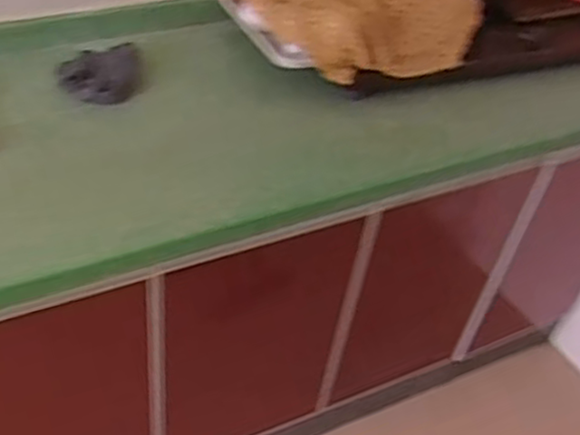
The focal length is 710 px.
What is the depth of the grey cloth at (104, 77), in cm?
116.7
